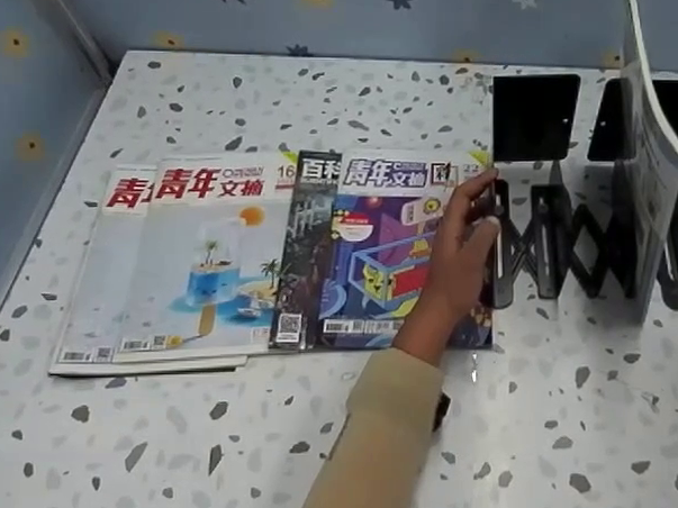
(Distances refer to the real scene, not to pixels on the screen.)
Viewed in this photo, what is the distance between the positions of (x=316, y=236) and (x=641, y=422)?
0.41 metres

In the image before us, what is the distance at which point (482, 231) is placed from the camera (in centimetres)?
50.4

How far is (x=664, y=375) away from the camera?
1.856ft

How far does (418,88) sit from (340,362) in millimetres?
392

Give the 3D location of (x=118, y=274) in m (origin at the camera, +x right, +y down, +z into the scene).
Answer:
(-0.233, 0.020, 0.733)

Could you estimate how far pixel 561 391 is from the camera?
1.906 ft

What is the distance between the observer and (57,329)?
718 millimetres

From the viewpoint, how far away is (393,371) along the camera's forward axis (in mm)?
500

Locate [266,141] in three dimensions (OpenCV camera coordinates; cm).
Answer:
(-9.1, -14.6, 80.2)

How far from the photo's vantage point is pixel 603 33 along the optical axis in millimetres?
725

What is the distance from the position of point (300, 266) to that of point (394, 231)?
0.361 ft

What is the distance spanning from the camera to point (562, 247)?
65.1cm

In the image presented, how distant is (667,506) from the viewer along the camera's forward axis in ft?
1.68

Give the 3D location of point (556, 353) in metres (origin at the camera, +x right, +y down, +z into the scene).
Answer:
(0.225, 0.107, 0.600)

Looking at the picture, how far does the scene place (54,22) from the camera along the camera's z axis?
0.85m

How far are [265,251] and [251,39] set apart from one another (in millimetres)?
336

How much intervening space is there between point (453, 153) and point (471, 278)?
0.891ft
